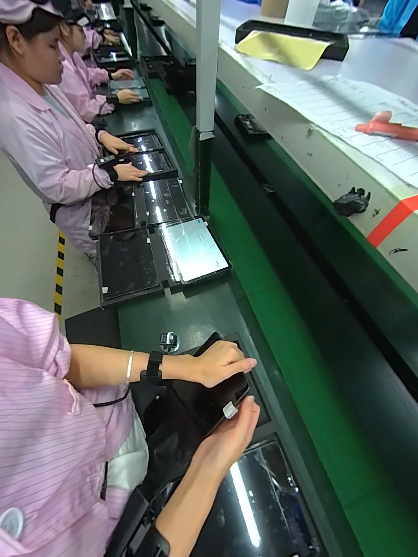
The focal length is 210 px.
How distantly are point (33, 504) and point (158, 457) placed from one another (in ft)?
0.955

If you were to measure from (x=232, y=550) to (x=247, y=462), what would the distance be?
0.127m

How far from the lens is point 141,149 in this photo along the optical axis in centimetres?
106.9

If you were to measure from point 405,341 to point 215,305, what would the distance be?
0.655 m

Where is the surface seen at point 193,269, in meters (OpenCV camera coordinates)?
(-0.048, -0.027, 0.643)

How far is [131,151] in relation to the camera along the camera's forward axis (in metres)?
1.042

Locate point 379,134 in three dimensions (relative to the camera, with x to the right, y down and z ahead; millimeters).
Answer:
(221, -187, 266)

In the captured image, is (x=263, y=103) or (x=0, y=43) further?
(x=0, y=43)

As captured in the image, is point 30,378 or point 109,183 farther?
point 109,183

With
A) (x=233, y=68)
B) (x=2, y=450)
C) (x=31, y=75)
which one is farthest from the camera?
(x=31, y=75)

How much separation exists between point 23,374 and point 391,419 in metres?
0.812

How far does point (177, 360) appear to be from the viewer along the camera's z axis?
0.373m

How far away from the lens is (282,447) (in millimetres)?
444

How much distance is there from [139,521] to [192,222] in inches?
28.06

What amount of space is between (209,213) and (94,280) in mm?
1115

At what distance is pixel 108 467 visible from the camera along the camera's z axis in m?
0.293

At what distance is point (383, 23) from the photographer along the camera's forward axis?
117.4 cm

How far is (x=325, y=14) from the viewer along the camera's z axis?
0.786 meters

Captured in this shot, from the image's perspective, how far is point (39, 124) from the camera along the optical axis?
0.705 meters

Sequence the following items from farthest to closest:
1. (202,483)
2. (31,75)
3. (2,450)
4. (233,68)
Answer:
(31,75) → (233,68) → (202,483) → (2,450)

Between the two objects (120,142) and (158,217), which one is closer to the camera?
(158,217)

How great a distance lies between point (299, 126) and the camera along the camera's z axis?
11.31 inches

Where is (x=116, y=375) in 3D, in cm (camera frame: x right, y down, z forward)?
(-15.2, 16.1, 33.9)
